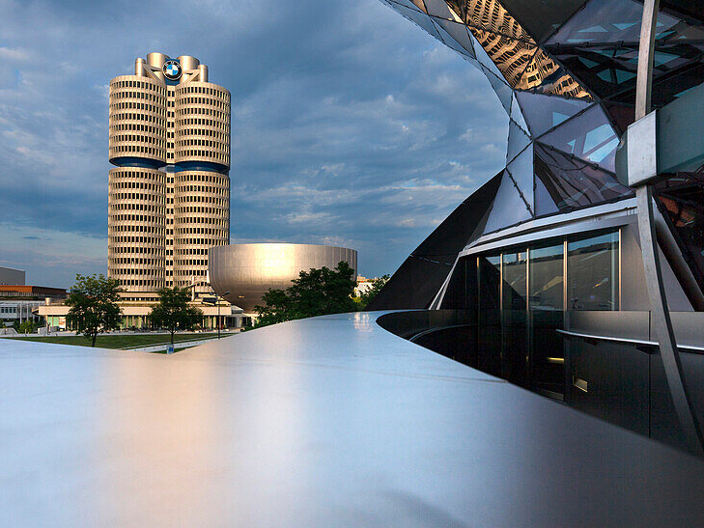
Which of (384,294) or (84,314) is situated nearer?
(384,294)

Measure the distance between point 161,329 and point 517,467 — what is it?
77.6 metres

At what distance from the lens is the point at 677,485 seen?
4.11 feet

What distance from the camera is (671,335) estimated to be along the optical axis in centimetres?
377

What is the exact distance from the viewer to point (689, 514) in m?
1.07

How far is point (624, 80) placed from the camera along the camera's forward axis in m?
8.76

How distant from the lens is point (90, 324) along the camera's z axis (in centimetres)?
5005

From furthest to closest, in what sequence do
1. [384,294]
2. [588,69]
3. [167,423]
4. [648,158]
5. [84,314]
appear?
1. [84,314]
2. [384,294]
3. [588,69]
4. [648,158]
5. [167,423]

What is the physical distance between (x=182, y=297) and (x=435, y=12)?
159 ft

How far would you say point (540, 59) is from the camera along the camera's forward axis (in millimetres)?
11107

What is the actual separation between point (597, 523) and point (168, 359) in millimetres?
4099

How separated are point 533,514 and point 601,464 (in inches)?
17.6

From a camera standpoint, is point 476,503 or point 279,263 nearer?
point 476,503

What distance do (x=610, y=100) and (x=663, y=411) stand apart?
20.0ft

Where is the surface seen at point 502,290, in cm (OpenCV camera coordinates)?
(502, 86, 1580)

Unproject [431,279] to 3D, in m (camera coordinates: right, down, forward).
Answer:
(3.88, 0.74, 23.30)

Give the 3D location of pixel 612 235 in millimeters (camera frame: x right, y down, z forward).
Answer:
(5752, -637, 10275)

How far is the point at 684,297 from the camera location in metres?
7.19

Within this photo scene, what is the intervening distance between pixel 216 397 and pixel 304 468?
1.37 metres

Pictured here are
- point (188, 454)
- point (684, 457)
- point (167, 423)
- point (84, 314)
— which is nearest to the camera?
point (684, 457)

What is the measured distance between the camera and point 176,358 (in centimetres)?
458

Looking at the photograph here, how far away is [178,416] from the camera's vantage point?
94.6 inches

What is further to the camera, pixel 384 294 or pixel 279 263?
pixel 279 263
